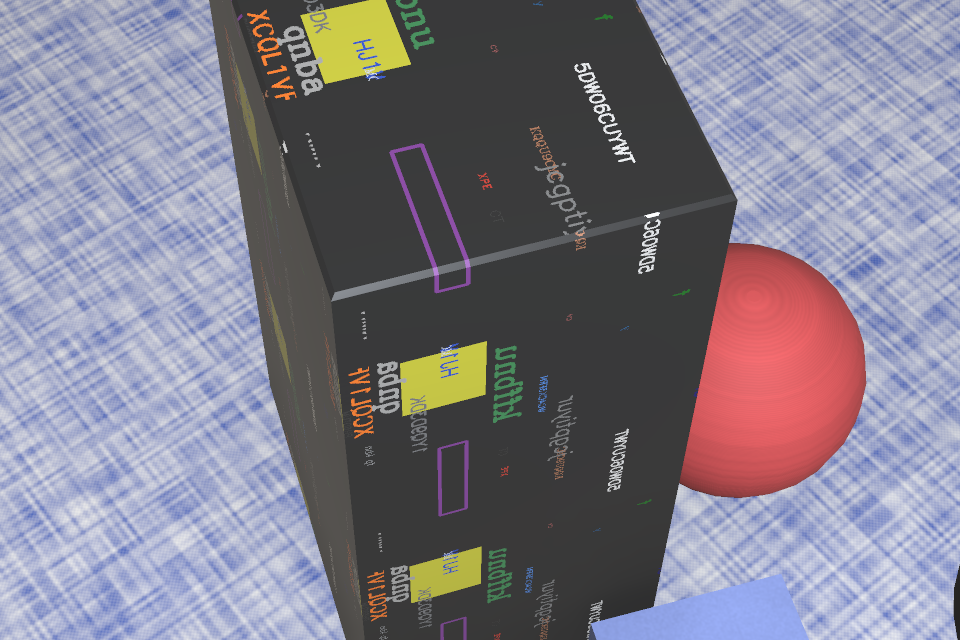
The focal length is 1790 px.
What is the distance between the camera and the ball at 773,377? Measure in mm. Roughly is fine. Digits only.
371
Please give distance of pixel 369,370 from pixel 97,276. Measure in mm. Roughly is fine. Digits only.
199
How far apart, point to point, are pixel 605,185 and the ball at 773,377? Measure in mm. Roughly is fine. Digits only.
123
